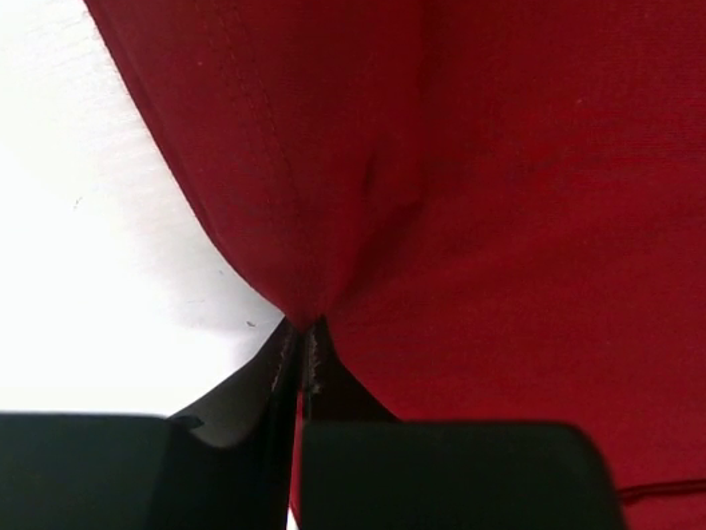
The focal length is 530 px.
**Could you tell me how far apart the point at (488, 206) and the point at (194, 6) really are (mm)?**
They're about 76 mm apart.

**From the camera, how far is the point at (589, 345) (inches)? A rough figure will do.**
The camera is 6 in from the point at (589, 345).

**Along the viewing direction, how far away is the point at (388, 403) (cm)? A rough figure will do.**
Somewhere near 17 cm.

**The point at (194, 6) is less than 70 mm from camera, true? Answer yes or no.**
No

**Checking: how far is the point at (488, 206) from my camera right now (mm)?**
Depth: 125 mm.

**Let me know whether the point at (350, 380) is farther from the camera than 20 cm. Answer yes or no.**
No

